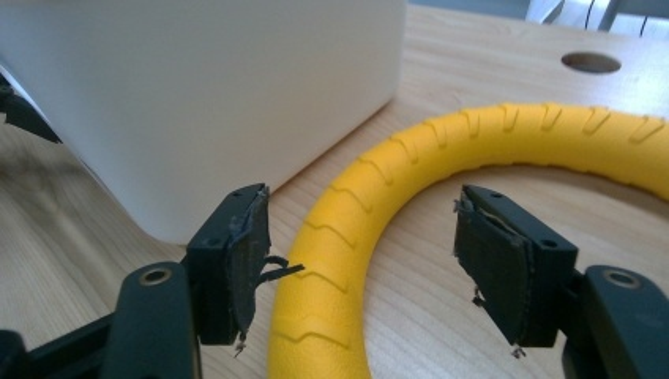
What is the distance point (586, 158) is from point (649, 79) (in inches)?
6.74

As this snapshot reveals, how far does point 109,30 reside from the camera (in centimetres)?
12.7

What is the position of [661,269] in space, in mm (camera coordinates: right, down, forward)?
(174, 42, 181)

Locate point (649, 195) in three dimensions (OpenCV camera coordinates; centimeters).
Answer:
(20.0, 0.4, 21.6)

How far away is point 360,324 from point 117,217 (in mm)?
197

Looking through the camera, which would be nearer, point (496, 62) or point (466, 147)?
point (466, 147)

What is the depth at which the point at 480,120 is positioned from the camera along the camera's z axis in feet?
0.73

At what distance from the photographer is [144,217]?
0.615 ft

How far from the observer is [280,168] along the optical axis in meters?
0.23

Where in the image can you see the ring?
(347, 261)

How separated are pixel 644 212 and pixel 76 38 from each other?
0.30 m

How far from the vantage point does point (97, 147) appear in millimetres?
156

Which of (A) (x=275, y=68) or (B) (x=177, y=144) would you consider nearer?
(B) (x=177, y=144)

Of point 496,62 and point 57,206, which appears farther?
point 496,62

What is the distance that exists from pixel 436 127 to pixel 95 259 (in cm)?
23.4

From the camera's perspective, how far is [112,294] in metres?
0.20

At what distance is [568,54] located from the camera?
1.172 ft

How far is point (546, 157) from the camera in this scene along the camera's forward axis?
0.23 meters
